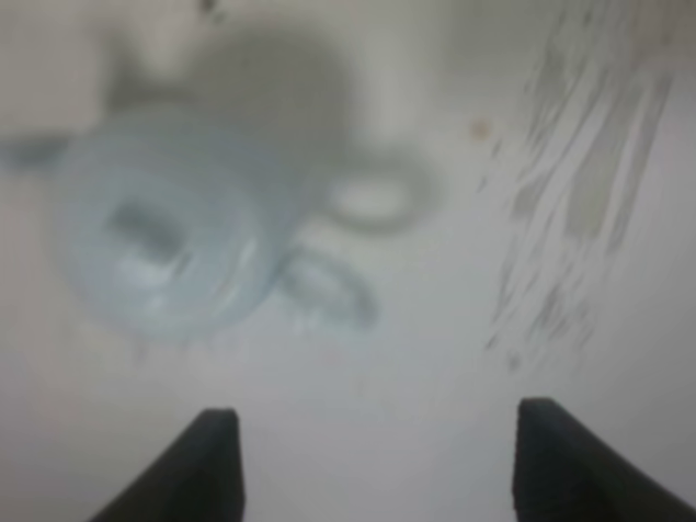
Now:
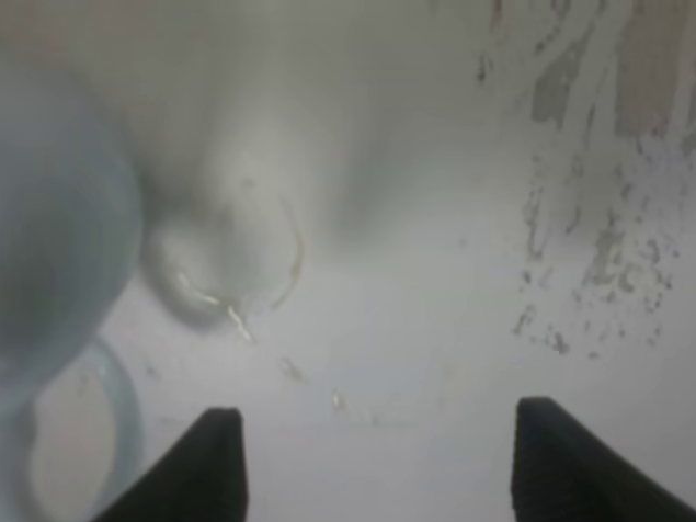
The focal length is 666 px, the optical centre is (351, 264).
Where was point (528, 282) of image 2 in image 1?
[499, 319]
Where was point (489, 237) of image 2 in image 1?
[477, 286]
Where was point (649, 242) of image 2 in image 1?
[580, 303]
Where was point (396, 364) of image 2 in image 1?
[404, 363]
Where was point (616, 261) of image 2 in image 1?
[557, 312]
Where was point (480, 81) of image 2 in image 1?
[483, 188]
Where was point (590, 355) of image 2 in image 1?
[534, 374]
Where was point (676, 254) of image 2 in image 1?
[597, 314]
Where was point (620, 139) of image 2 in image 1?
[568, 235]
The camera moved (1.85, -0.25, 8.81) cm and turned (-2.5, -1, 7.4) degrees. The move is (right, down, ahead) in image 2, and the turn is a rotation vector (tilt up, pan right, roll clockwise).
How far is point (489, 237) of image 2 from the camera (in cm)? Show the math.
Match in image 1: (477, 286)
Lens distortion: small
With the camera's turn undone = (477, 286) rotated by (2.5, 1, -7.4) degrees = (489, 240)
Parallax in y = 240 - 237 = 3 px, too small to triangulate
Estimated depth ≈ 17.1 cm
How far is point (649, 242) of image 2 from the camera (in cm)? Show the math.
Match in image 1: (580, 303)
Lens distortion: small
With the camera's turn undone = (580, 303) rotated by (2.5, 1, -7.4) degrees = (594, 243)
Parallax in x = 594 - 649 = -55 px
Pixels from centre = 594 - 351 = 243 px
Depth = (focal length * move right - pixels from centre * move ahead) / parallax = (666 * 1.85 - 243 * 8.81) / (-55) = (1232.1 - 2140.83) / (-55) = -908.73 / (-55) = 16.5 cm
